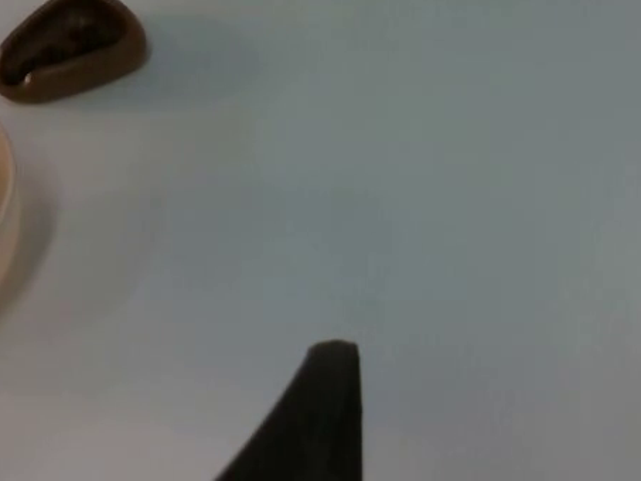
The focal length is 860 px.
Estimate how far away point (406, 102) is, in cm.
52.8
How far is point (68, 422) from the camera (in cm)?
39.7
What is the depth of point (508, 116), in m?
0.520
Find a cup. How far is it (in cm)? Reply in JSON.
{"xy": [68, 43], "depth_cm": 52.9}
